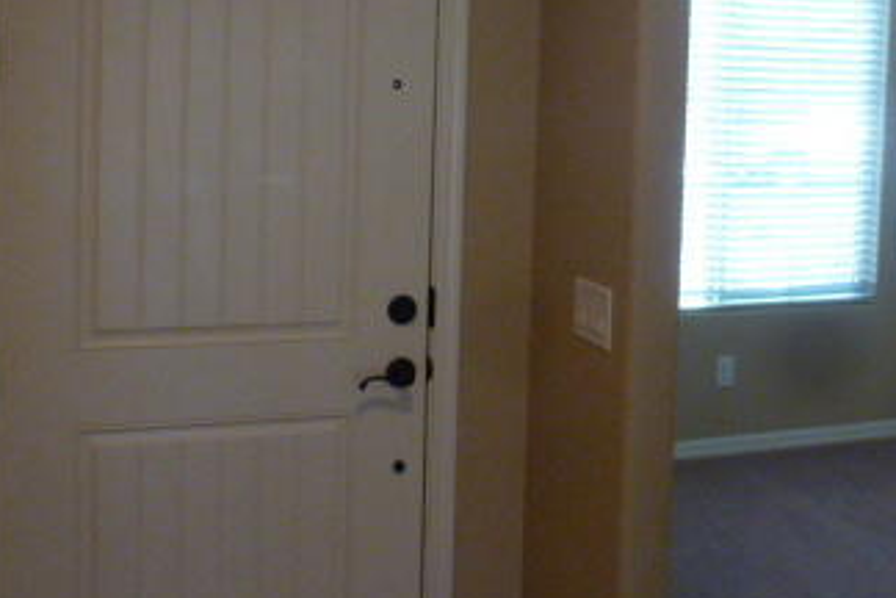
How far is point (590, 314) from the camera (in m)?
2.552
